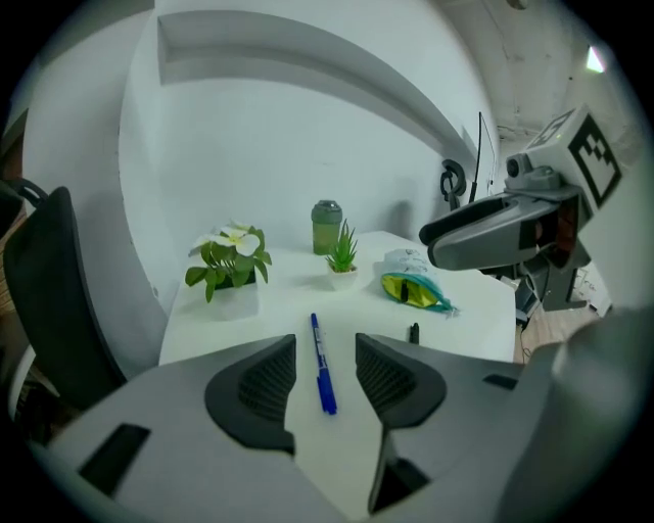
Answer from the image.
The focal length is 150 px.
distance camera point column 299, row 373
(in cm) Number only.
15.1
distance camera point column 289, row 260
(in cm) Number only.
40.5
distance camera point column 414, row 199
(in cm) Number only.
90.9
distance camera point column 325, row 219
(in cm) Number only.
38.6
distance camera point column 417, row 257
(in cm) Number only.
31.4
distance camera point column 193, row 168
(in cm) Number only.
32.9
